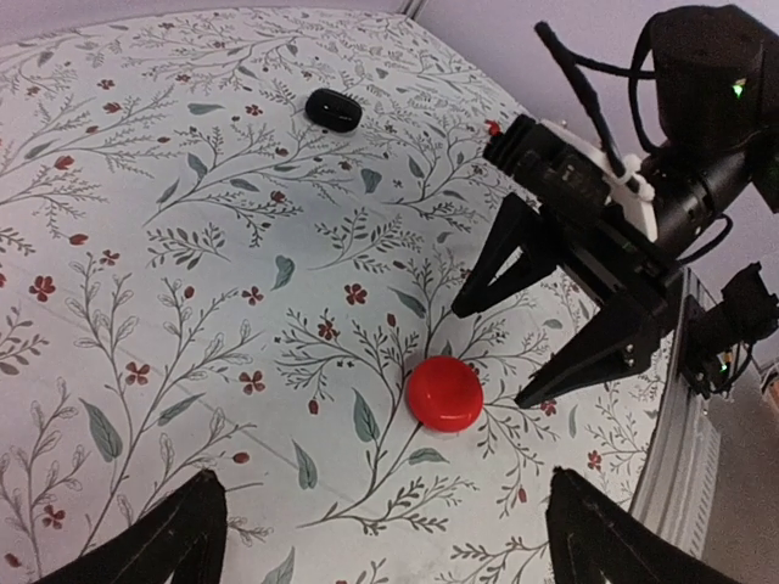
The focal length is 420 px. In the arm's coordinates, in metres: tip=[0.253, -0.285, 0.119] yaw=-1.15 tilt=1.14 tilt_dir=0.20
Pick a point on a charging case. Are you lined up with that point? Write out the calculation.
Charging case: at (332, 110)
Where the gripper would land, going straight down: (285, 520)
Error right in the image ~ -0.011 m, ignoring height (the point only appears right of the landing spot because of the viewpoint)
Error up in the image ~ 0.324 m
Image right, in the arm's axes = (cos(yaw), sin(yaw)) = (cos(-1.15), sin(-1.15)) = (0.408, -0.913)
Image up, in the arm's axes = (-sin(yaw), cos(yaw)) = (0.913, 0.408)
Move = error right * image right + error up * image up = -0.011 * (0.408, -0.913) + 0.324 * (0.913, 0.408) = (0.291, 0.142) m
New position = tip + move = (0.253, -0.285) + (0.291, 0.142) = (0.544, -0.143) m
Distance to move = sqrt(0.291**2 + 0.142**2) = 0.324 m
Lined up (within 0.02 m)? 0.324 >= 0.02, so no
